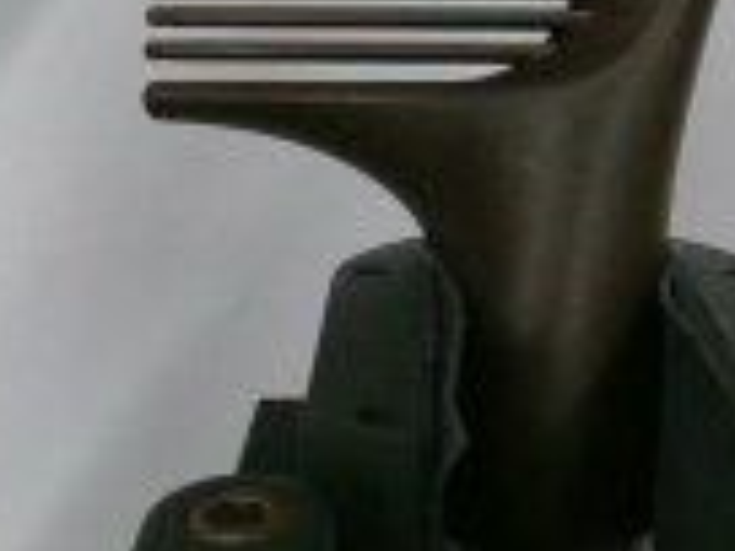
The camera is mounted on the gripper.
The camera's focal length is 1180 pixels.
- what is distance between the surface at x=689, y=224 and the dark comb at x=548, y=272
- approx 84 millimeters
- I want to know how far the dark comb at x=548, y=272 is from the camera.
- 93 millimeters from the camera.
- What is the depth value of the surface at x=645, y=375?
- Depth: 97 millimeters.
- Tell me if the surface at x=51, y=24 is beyond 80 millimeters from the camera.
- yes
- How far is it from the surface at x=505, y=180 over to the surface at x=51, y=24?
- Close to 111 millimeters.
